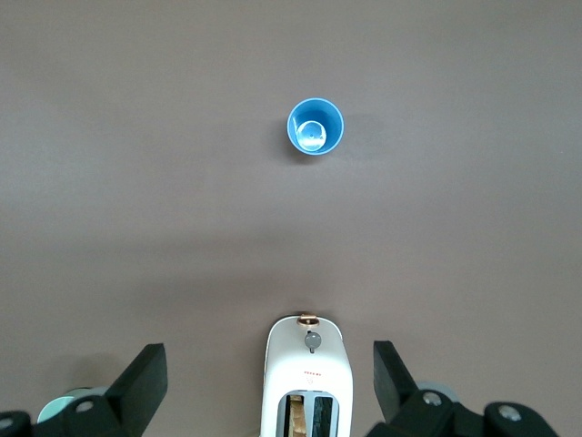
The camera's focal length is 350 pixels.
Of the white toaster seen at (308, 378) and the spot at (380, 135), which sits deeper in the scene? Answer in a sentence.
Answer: The spot at (380, 135) is deeper.
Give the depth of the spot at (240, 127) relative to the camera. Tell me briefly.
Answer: Looks like 61.9 cm.
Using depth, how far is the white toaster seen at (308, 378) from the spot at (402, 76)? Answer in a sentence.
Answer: I'd say 51.5 cm.
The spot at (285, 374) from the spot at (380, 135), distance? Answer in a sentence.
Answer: It's about 42.3 cm.
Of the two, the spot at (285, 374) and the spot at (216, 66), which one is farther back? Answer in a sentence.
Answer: The spot at (216, 66) sits farther back.
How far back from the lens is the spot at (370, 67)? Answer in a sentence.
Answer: The camera is 60.8 cm from the spot at (370, 67).
